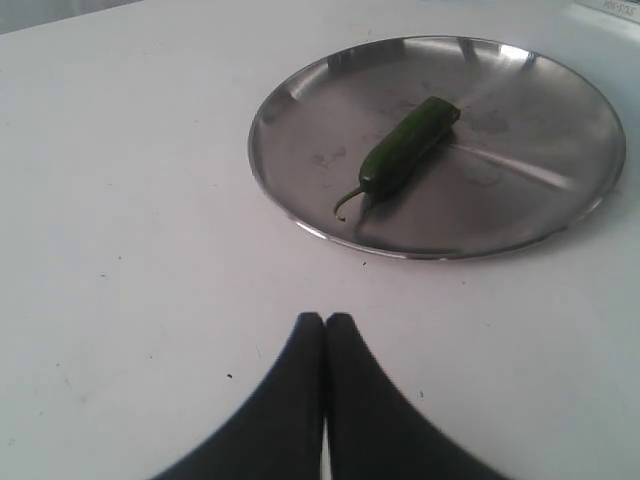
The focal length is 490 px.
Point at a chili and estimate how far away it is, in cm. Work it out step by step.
Pixel: (402, 152)
Endpoints: (376, 145), (410, 174)
Apparent size = sqrt((410 - 376)^2 + (174 - 145)^2) = 45 px
True size ≈ 3.2 cm
Depth = focal length * true size / apparent size = 490 * 3.2 / 45 = 34.8 cm
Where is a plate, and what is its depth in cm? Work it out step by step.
Pixel: (565, 120)
Endpoints: (248, 148), (625, 148)
Apparent size = 625 - 248 = 377 px
True size ≈ 26.2 cm
Depth = focal length * true size / apparent size = 490 * 26.2 / 377 = 34.1 cm
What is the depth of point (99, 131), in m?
0.446
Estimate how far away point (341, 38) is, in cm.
54.3
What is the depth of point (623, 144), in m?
0.333
